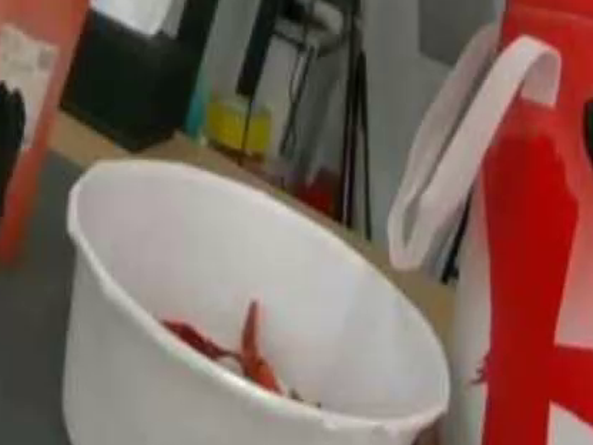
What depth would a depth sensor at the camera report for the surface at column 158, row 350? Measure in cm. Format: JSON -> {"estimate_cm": 31.8}
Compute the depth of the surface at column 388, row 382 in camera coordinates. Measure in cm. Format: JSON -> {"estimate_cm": 46.5}
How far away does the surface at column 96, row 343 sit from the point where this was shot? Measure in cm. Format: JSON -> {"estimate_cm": 34.5}
